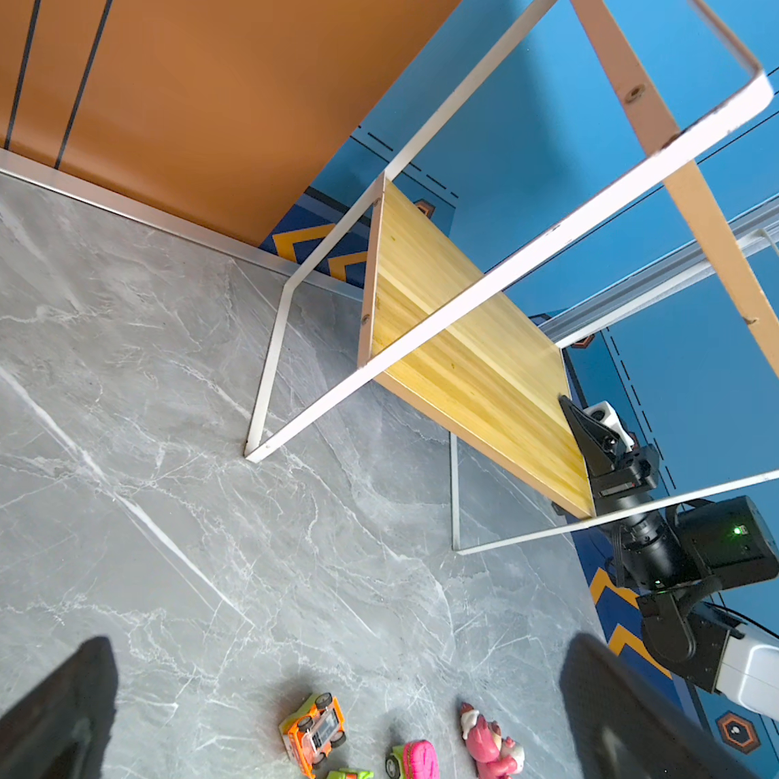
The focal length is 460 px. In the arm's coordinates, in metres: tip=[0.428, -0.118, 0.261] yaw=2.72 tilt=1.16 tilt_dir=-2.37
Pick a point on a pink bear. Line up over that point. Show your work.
Pink bear: pixel (498, 755)
Where the gripper would land: (48, 691)
Offset right in the picture ≈ 0.377 m
Offset up in the picture ≈ -0.048 m
Picture right, in the arm's axes = (cos(yaw), sin(yaw)) = (cos(2.72), sin(2.72)) = (-0.912, 0.409)
Picture up, in the arm's axes = (-sin(yaw), cos(yaw)) = (-0.409, -0.912)
Move = offset right * picture right + offset up * picture up = 0.377 * (-0.912, 0.409) + (-0.048) * (-0.409, -0.912) = (-0.324, 0.198) m
Goal = tip + move = (0.428, -0.118) + (-0.324, 0.198) = (0.104, 0.080) m
Distance to move = sqrt((-0.324)^2 + 0.198^2) = 0.380 m
Lined up before the move (within 0.02 m)? 0.380 >= 0.02, so no
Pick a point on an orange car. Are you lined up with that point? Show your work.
Orange car: pixel (312, 733)
Where the gripper would land: (48, 691)
Offset right in the picture ≈ 0.162 m
Offset up in the picture ≈ -0.023 m
Picture right, in the arm's axes = (cos(yaw), sin(yaw)) = (cos(2.72), sin(2.72)) = (-0.912, 0.409)
Picture up, in the arm's axes = (-sin(yaw), cos(yaw)) = (-0.409, -0.912)
Move = offset right * picture right + offset up * picture up = 0.162 * (-0.912, 0.409) + (-0.023) * (-0.409, -0.912) = (-0.138, 0.087) m
Goal = tip + move = (0.428, -0.118) + (-0.138, 0.087) = (0.290, -0.031) m
Distance to move = sqrt((-0.138)^2 + 0.087^2) = 0.163 m
Lined up (within 0.02 m)? 0.163 >= 0.02, so no
